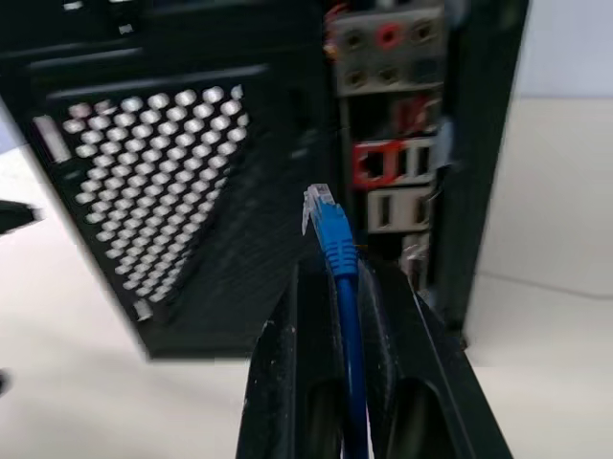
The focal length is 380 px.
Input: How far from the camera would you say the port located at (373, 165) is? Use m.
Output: 0.150
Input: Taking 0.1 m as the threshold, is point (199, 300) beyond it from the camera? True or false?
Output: True.
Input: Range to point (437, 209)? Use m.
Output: 0.159
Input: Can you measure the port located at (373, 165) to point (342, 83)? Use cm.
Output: 3.5
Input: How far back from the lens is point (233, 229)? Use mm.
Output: 170
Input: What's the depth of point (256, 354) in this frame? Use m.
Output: 0.065
